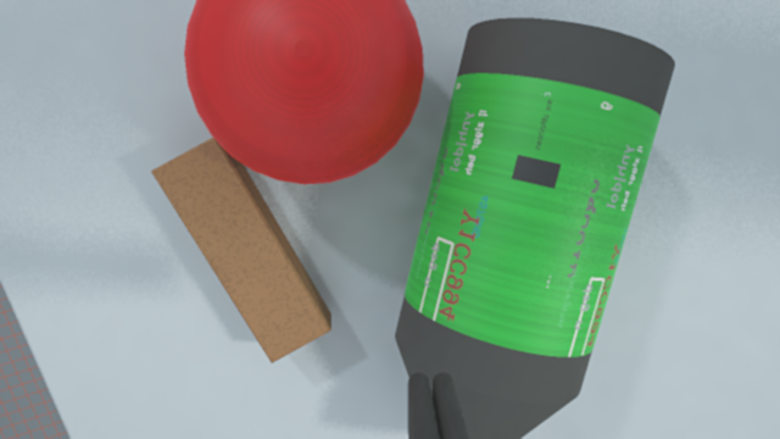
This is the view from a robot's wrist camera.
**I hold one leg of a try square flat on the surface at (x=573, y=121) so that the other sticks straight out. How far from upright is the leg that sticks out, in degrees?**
10

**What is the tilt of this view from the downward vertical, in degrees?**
11

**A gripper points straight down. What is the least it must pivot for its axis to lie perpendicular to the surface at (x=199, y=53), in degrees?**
50

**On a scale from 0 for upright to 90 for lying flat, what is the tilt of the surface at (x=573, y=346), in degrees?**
65

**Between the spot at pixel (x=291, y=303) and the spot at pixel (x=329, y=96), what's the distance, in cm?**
7.9

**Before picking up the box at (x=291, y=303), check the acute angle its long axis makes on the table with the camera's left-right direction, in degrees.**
62

